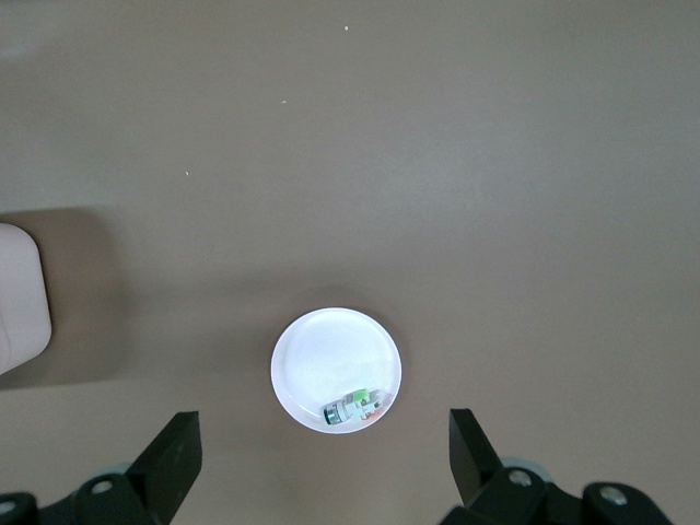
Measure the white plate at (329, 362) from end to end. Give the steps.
Real size ≈ 18.0 cm
Endpoints: (290, 325), (381, 416)
Size in the image = √((381 - 290)² + (416 - 325)²) = 129 px
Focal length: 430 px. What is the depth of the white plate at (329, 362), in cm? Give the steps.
Distance from the camera = focal length · real size / size in the image = 430 · 18.0 / 129 = 60.0 cm
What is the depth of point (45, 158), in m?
0.59
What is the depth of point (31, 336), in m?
0.56
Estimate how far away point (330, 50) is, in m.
0.56
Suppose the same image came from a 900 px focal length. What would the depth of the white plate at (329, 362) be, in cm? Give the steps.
Distance from the camera = focal length · real size / size in the image = 900 · 18.0 / 129 = 125.6 cm
